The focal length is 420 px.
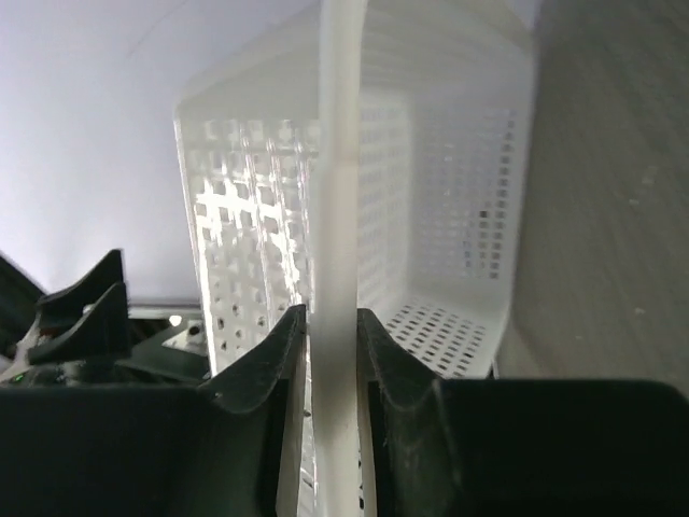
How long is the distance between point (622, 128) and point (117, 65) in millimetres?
555

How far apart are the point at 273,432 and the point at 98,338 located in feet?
1.631

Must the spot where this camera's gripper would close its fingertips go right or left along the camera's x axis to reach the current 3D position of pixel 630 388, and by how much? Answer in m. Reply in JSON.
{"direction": "right", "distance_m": 0.026}

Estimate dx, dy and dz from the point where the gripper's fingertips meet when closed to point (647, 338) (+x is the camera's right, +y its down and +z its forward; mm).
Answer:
(145, 17, 43)

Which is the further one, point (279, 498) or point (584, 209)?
point (584, 209)

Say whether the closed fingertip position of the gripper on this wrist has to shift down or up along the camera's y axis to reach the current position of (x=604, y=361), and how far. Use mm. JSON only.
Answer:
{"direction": "down", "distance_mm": 36}

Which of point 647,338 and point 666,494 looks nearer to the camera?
point 666,494

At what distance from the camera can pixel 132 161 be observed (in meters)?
0.639

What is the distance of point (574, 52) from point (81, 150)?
0.667m

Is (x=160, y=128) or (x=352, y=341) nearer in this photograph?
(x=352, y=341)

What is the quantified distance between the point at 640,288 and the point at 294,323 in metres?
0.173

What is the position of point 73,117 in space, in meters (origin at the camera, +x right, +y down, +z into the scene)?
(-0.387, -0.212, 0.610)

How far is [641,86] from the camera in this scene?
198 mm

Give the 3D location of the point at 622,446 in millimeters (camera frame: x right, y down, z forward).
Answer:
(21, 14, 31)

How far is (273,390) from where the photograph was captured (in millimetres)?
74

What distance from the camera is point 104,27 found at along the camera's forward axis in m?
0.494

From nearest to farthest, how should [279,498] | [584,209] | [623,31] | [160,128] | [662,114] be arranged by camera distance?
[279,498] → [662,114] → [623,31] → [584,209] → [160,128]

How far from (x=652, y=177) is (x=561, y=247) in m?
0.105

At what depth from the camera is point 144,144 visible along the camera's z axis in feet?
2.023

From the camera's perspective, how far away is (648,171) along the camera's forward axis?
192 millimetres

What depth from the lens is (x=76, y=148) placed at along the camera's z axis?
0.644m

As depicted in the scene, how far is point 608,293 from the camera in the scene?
22.7 cm

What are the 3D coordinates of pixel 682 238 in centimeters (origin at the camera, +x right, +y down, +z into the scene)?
(13.9, -1.0, 17.0)

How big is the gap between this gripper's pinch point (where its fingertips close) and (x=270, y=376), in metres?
0.067

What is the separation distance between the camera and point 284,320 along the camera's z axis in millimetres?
125

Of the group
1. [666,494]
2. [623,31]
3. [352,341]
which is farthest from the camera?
[623,31]

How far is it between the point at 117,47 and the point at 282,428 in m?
0.583
